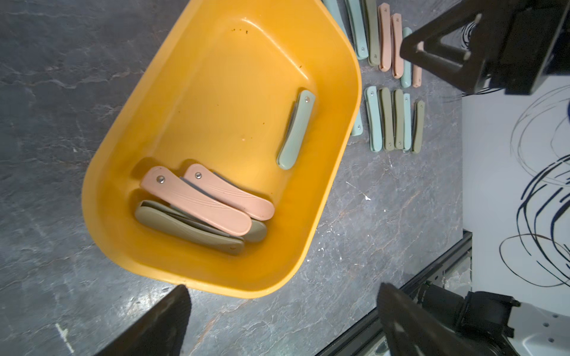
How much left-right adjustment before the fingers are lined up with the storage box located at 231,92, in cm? 5.3 centimeters left, more or less.
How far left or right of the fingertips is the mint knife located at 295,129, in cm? Roughly 1.6 centimeters right for the mint knife located at 295,129.
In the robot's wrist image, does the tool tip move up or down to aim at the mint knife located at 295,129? Shift up, then it points at the mint knife located at 295,129.
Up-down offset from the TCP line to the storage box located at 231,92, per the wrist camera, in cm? You need 7.1 centimeters up.
